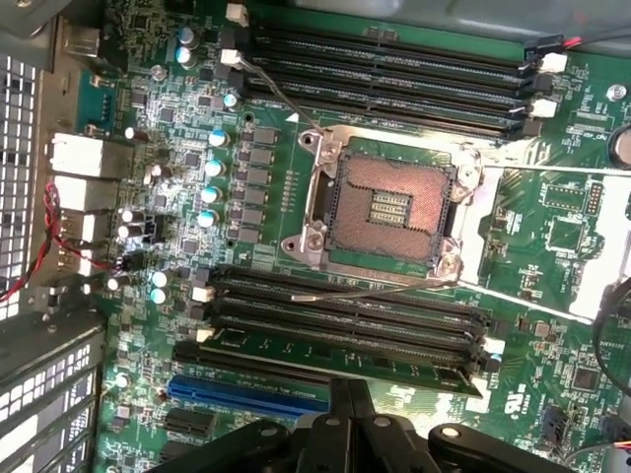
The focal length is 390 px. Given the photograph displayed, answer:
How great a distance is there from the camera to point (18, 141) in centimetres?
16.3

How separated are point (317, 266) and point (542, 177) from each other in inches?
4.88

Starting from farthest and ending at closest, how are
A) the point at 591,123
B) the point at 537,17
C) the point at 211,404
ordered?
1. the point at 211,404
2. the point at 591,123
3. the point at 537,17

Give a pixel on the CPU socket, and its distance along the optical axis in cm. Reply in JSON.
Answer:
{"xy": [389, 209], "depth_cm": 20.2}

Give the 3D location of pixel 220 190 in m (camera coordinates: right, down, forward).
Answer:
(-0.050, -0.027, 0.206)

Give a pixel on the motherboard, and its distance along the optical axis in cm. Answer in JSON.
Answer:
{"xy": [551, 237], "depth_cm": 20.0}

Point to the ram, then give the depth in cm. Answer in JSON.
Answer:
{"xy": [335, 353], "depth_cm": 20.1}

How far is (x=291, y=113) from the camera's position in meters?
0.200

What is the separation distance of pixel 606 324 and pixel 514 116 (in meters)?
0.121

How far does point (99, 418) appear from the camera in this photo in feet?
0.739

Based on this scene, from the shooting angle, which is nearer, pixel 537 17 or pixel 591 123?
pixel 537 17

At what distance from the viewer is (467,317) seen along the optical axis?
0.667 ft

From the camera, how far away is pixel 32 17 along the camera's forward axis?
149 mm

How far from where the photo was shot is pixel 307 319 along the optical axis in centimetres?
20.9

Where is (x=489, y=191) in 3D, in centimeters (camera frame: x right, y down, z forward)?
(8.5, -2.4, 18.7)

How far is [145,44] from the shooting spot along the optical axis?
200mm

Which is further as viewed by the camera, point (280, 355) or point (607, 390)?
point (607, 390)

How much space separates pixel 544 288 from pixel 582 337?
0.035 meters

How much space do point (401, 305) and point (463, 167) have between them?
0.078 metres

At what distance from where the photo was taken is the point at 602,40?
177 millimetres
